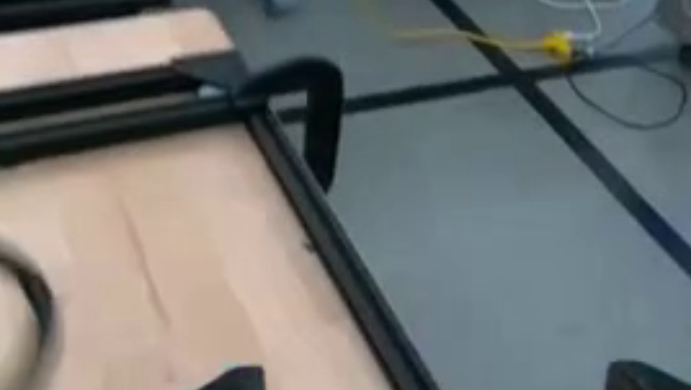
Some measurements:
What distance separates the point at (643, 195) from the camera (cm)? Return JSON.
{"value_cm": 204.0}
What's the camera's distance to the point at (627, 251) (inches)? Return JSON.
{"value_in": 73.9}
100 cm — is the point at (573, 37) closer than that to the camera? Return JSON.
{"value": false}
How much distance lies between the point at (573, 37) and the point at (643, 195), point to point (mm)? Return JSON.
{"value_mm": 731}
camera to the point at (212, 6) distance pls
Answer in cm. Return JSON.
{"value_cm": 253.0}
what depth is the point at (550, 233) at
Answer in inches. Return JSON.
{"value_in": 74.8}
